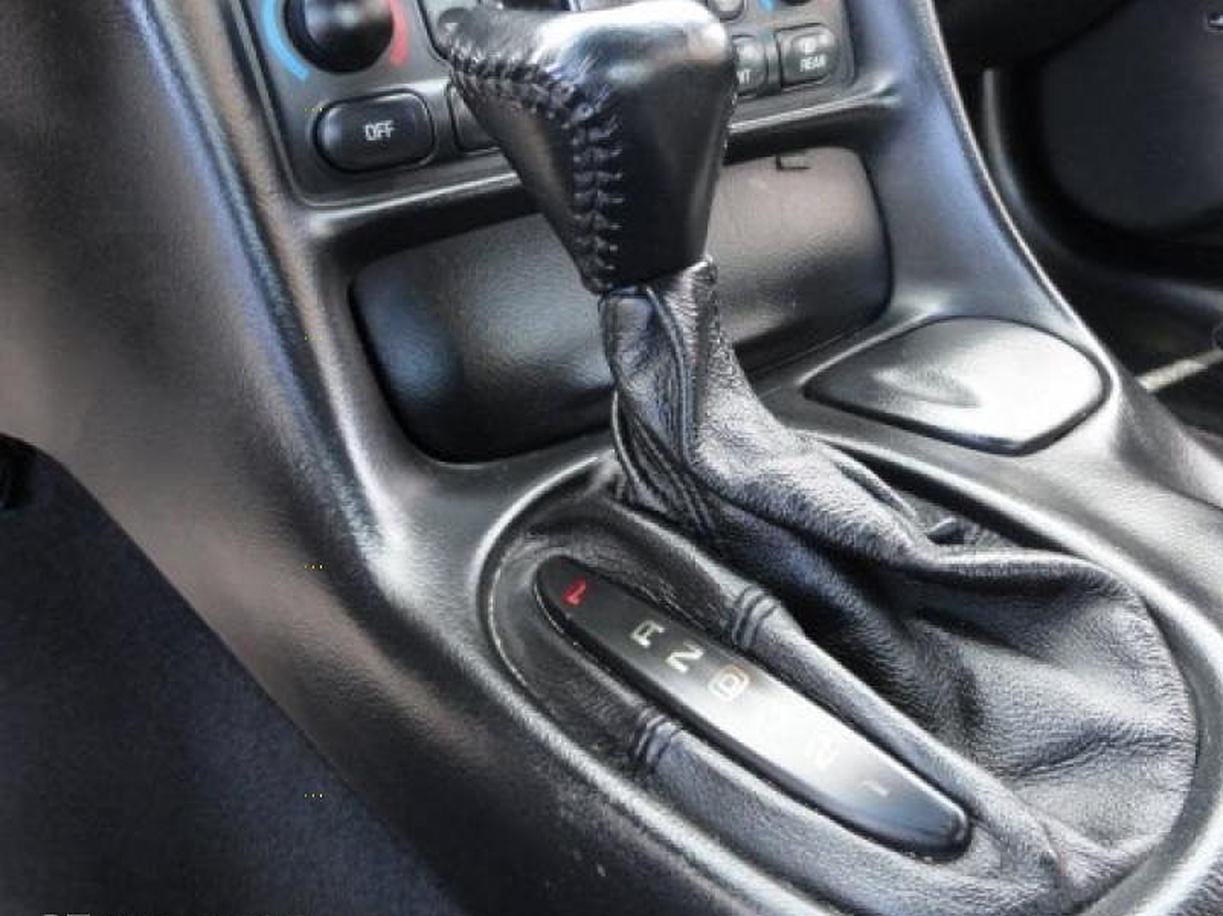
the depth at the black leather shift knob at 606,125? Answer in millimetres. 506 millimetres
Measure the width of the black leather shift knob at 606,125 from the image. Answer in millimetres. 62 millimetres
